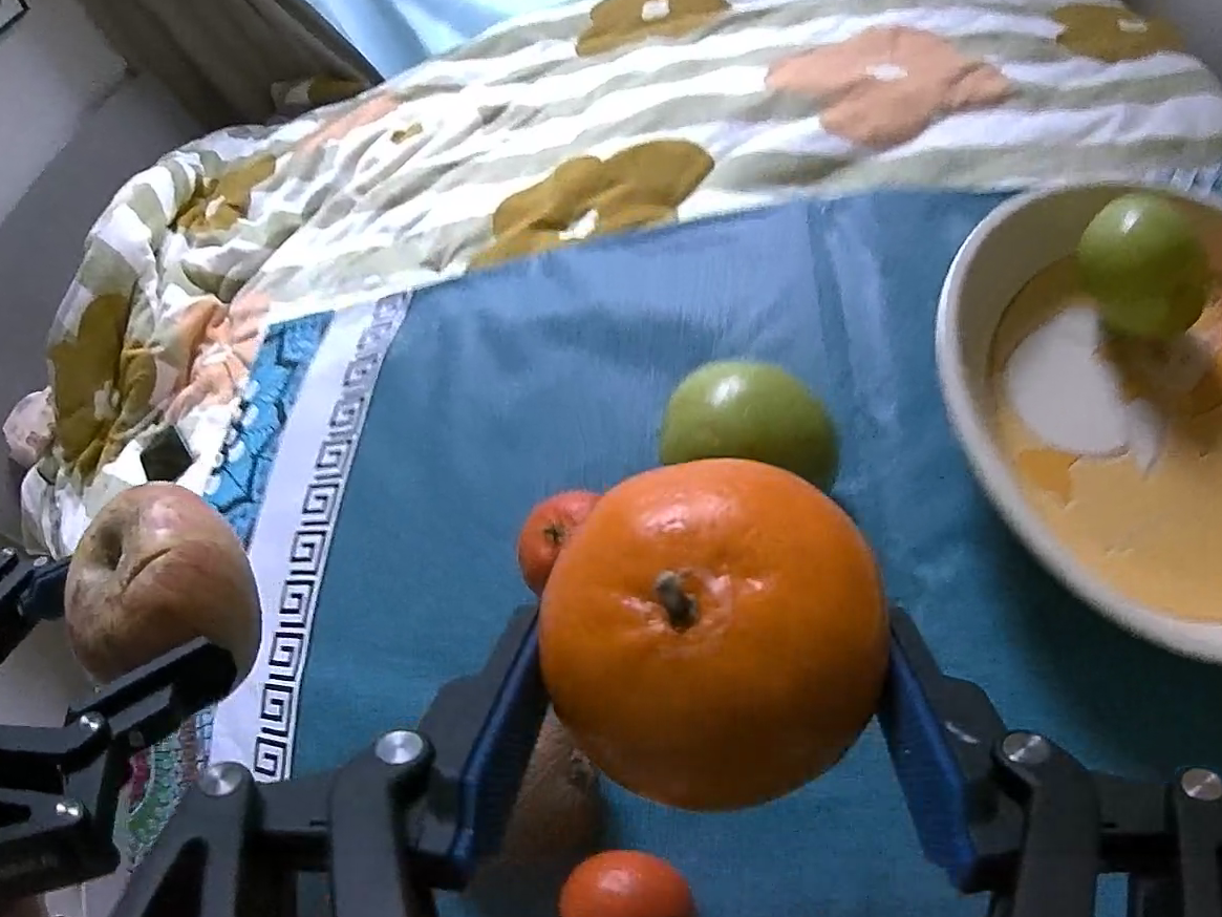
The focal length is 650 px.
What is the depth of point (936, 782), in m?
0.072
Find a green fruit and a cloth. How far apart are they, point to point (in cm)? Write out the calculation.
Green fruit: at (748, 410), depth: about 17.9 cm
Cloth: at (399, 434), depth: about 27.4 cm
Offset in the image plane: about 15.3 cm
Depth offset = 27.4 - 17.9 = 9.5 cm
Distance = sqrt(offset in the image plane^2 + depth offset^2) = sqrt(15.3^2 + 9.5^2) = 18.0 cm
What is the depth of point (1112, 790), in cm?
6.5
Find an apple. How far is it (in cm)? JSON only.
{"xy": [159, 576], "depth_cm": 11.9}
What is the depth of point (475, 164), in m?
0.759
